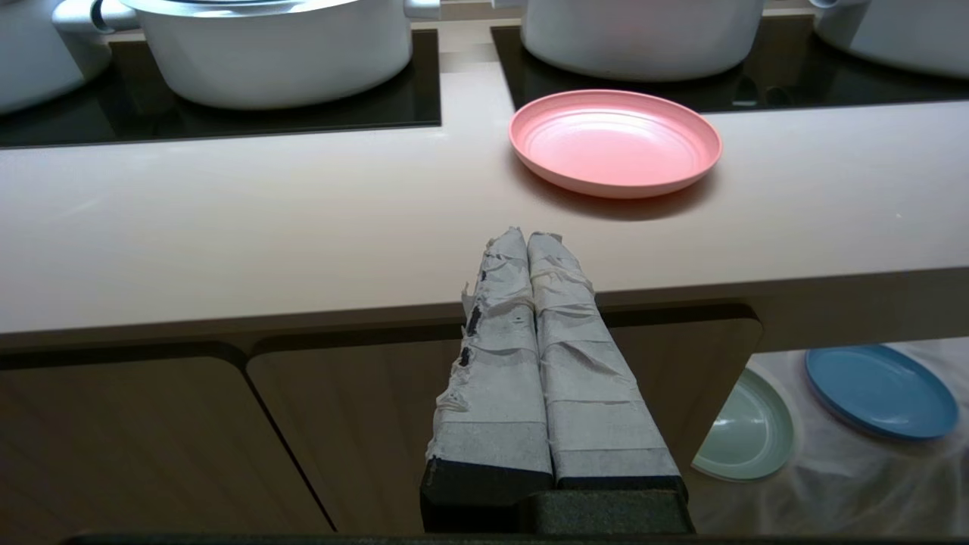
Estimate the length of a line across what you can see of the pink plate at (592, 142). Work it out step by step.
Actual span ≈ 19.3 cm
Edge pixels: (509, 134), (720, 155)
Span in pixels = √((720 − 509)² + (155 − 134)²) = 212 px
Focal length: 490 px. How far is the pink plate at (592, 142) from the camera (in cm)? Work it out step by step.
Distance = focal length × actual span ÷ span in pixels = 490 × 19.3 ÷ 212 = 44.6 cm
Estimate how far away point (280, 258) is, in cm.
37.8
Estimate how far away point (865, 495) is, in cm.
68.6
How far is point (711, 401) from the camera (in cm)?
45.2
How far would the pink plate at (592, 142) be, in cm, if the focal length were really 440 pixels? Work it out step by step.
Distance = focal length × actual span ÷ span in pixels = 440 × 19.3 ÷ 212 = 40.1 cm
